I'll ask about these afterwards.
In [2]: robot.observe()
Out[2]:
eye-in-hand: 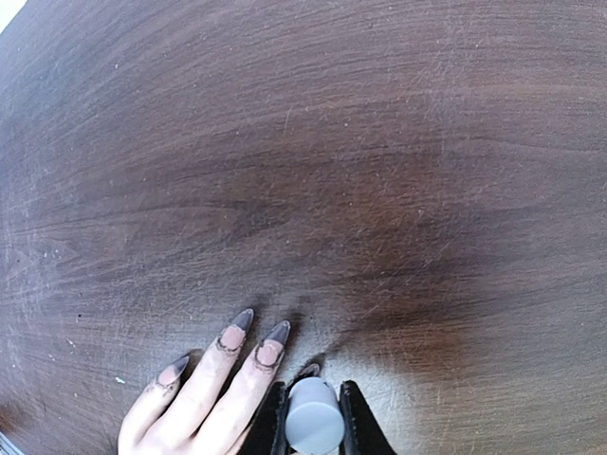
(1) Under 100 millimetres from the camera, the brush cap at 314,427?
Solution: yep
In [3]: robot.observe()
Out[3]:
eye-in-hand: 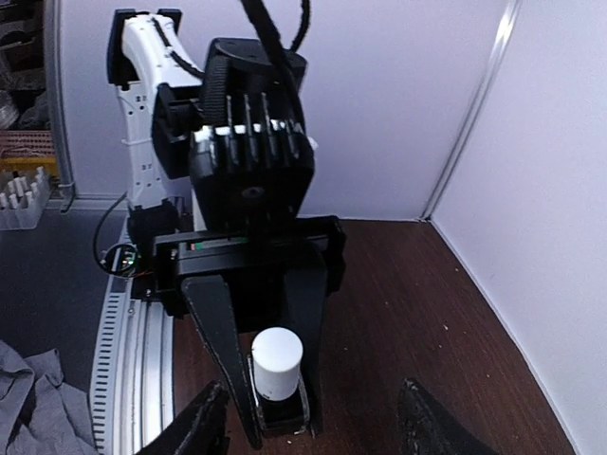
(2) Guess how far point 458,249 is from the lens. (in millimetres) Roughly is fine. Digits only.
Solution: 848
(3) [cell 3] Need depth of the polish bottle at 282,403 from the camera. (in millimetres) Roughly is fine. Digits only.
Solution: 110
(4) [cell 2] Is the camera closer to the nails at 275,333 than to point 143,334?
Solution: yep
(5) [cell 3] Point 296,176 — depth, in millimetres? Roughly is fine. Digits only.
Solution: 91
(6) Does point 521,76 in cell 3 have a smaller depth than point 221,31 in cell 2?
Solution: nope
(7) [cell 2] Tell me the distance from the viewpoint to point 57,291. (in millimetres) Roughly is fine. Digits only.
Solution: 198
